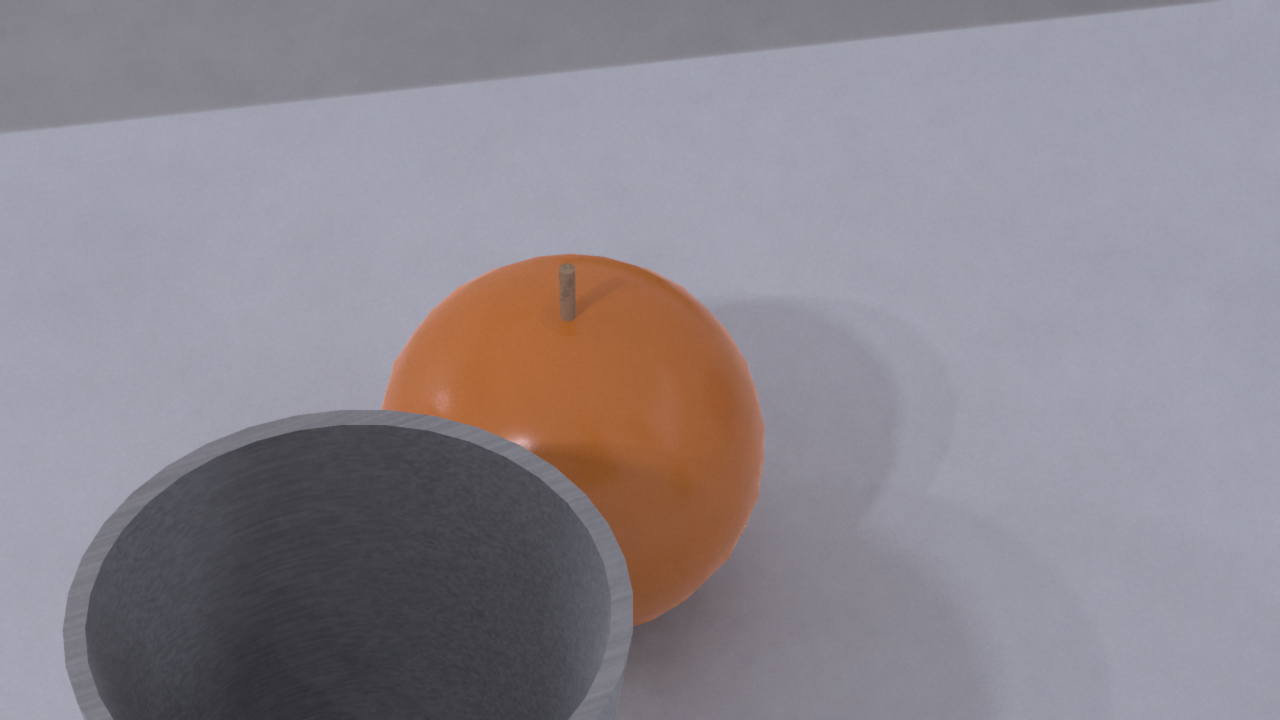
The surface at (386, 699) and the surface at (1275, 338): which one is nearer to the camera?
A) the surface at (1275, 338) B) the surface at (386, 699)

B

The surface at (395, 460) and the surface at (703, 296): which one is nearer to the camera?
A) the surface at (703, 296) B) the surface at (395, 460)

B

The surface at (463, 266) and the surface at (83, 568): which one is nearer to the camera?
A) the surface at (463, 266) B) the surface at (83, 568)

B

